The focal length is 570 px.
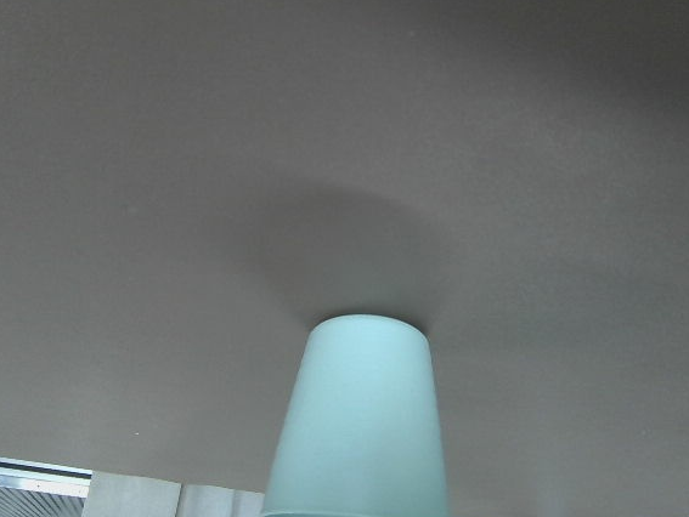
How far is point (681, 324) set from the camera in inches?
9.08

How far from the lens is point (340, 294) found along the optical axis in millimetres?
235

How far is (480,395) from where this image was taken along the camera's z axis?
1.079 ft

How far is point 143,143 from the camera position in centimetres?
16.6

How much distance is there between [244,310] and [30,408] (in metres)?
0.289

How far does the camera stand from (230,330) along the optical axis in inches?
10.97

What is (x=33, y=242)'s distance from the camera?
8.69 inches

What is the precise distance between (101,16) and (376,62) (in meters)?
0.063

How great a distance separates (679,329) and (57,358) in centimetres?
32.8

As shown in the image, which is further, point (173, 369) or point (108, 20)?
point (173, 369)

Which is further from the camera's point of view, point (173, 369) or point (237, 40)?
point (173, 369)

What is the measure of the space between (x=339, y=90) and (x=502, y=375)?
20.7 centimetres

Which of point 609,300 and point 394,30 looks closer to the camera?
point 394,30

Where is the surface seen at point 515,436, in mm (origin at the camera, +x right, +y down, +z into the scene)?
(121, 126, 397)

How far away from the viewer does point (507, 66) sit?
13.0 centimetres

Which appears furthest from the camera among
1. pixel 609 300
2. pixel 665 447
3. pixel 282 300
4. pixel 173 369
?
pixel 665 447

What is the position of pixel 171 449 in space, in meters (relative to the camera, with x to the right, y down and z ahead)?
(-0.161, 0.179, 0.535)

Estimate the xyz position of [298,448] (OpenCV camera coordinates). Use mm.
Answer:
(-17, 71, 210)

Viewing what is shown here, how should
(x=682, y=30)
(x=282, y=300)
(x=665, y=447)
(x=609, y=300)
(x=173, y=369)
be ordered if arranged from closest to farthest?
(x=682, y=30)
(x=609, y=300)
(x=282, y=300)
(x=173, y=369)
(x=665, y=447)

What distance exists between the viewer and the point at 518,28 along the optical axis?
121mm

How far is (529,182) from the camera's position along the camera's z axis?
16.4cm

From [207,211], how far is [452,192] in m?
0.082

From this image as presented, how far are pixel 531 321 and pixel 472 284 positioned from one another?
0.138 ft
